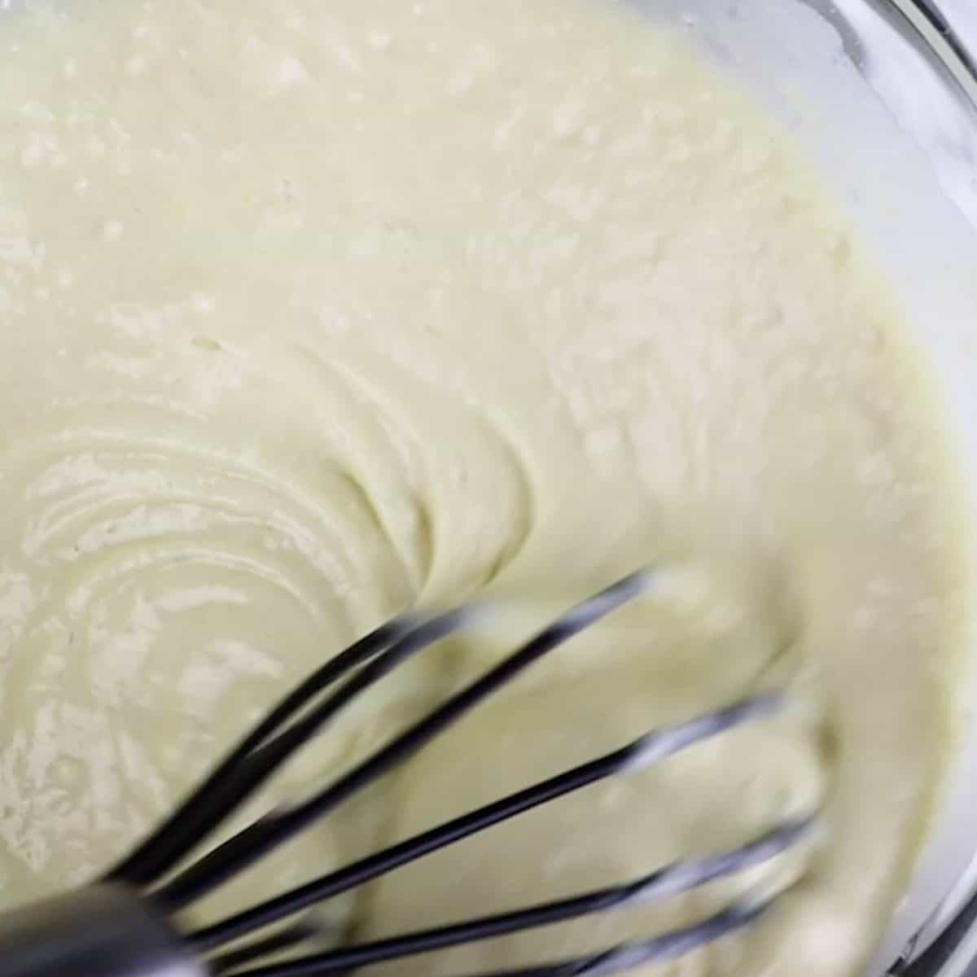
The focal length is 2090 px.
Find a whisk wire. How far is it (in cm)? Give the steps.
Position in the image: (482, 822)
Opposite edges: (192, 945), (777, 699)
Size in the image = √((777 − 192)² + (945 − 699)²) = 635 px
Real size ≈ 9.5 cm
Depth = focal length × real size ÷ size in the image = 2090 × 9.5 ÷ 635 = 31.3 cm
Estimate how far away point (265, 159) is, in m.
0.40
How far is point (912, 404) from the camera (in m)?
0.38
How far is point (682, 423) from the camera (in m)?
0.39
